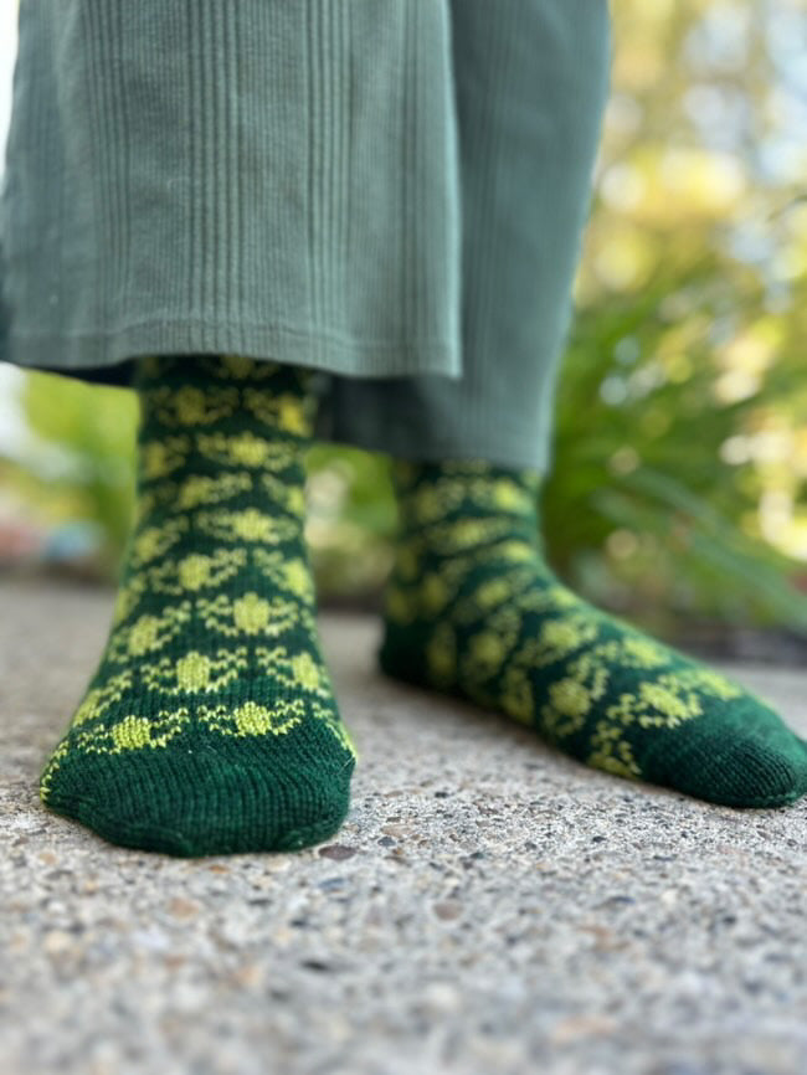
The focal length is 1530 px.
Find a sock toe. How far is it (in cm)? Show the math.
Position in the image: (210, 796)
Edge pixels: (46, 801), (349, 788)
Apparent span = √((349 − 46)² + (801 − 788)²) = 303 px
Real span ≈ 8.8 cm
Distance = focal length × real span ÷ apparent span = 1530 × 8.8 ÷ 303 = 44.4 cm
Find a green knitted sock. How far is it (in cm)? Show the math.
Position in the image: (212, 634)
Edge pixels: (198, 854), (227, 355)
Apparent span = √((227 − 198)² + (854 − 355)²) = 500 px
Real span ≈ 16.4 cm
Distance = focal length × real span ÷ apparent span = 1530 × 16.4 ÷ 500 = 50.2 cm
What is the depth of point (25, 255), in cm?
53.9
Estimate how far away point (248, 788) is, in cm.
44.2
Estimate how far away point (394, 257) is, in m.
0.53
